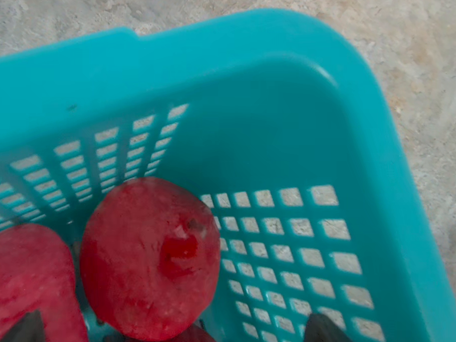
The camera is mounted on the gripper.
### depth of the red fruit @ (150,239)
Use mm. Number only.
126

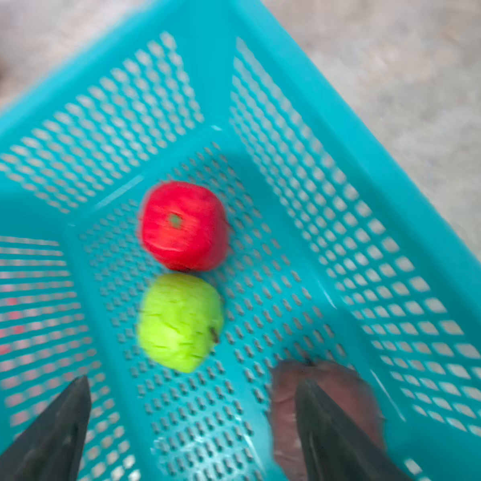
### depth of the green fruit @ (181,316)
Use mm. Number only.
184

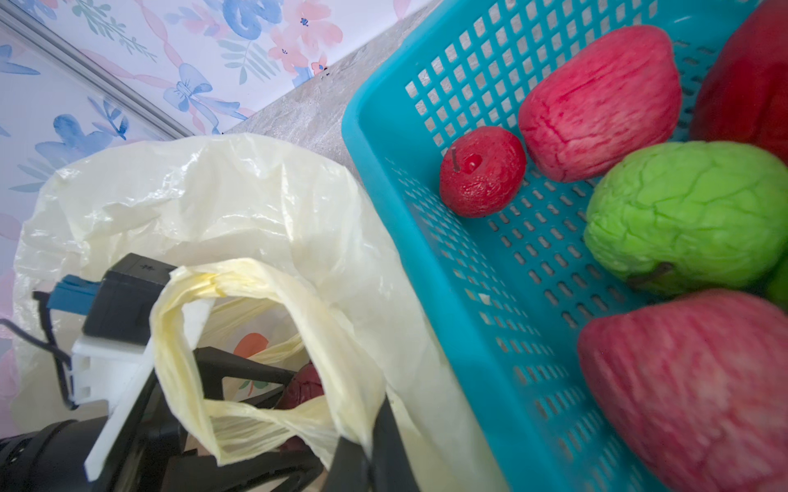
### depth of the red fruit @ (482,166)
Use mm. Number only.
183

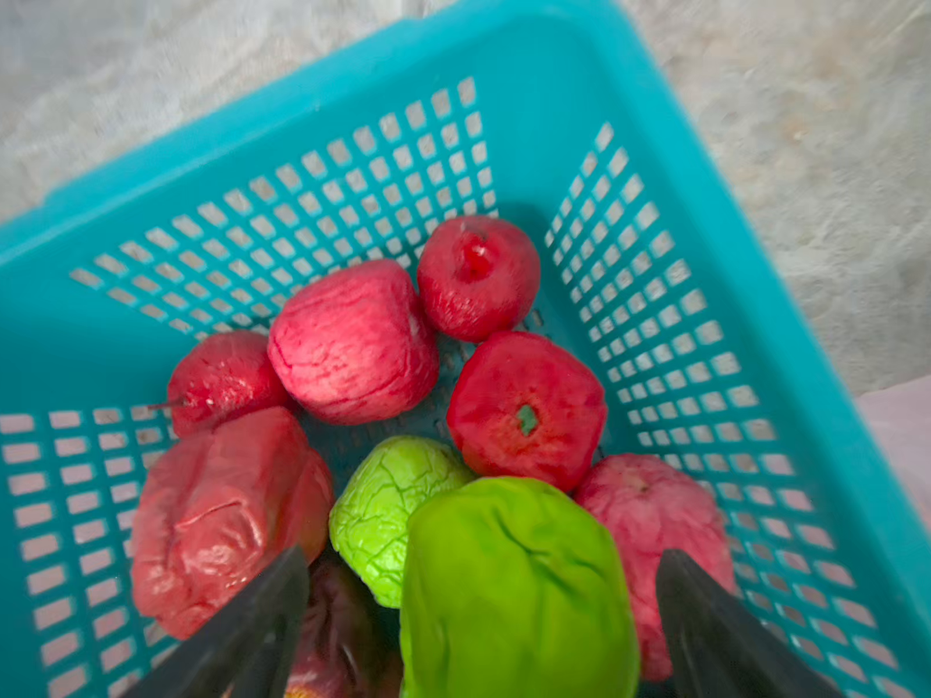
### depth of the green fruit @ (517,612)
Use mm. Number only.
90

